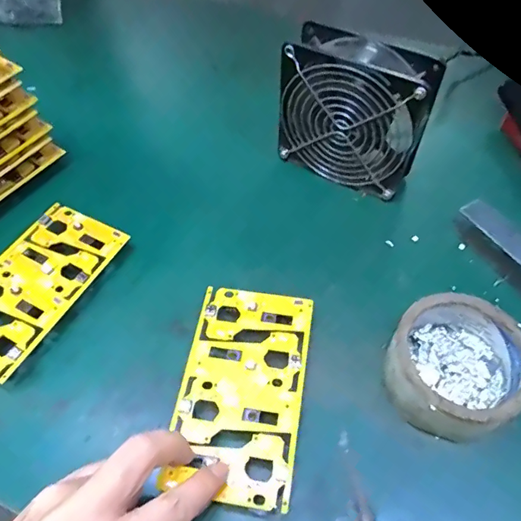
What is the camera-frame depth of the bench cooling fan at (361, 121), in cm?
39.5
